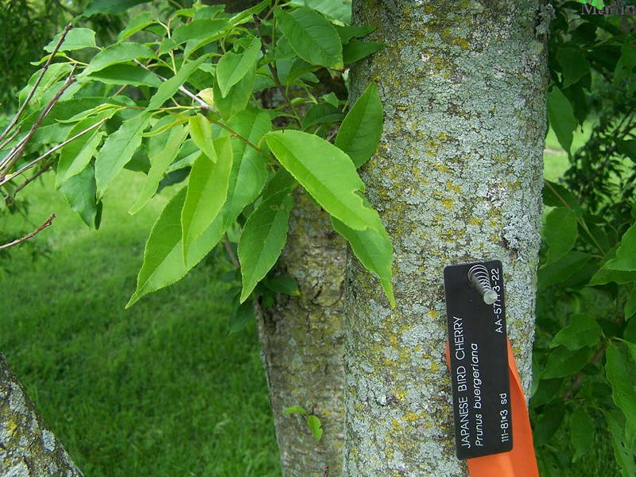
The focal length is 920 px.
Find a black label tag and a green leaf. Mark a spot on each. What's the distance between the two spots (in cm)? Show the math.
Black label tag: pixel (478, 358), depth ≈ 49.1 cm
Green leaf: pixel (205, 192), depth ≈ 39.3 cm
Difference in the image plane ≈ 15.7 cm
Depth difference = 49.1 - 39.3 = 9.8 cm
Distance = √(difference in the image plane² + depth difference²) = √(15.7² + 9.8²) = 18.5 cm
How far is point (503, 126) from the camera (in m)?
0.476
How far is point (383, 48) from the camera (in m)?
0.485
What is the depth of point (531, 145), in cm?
49.0
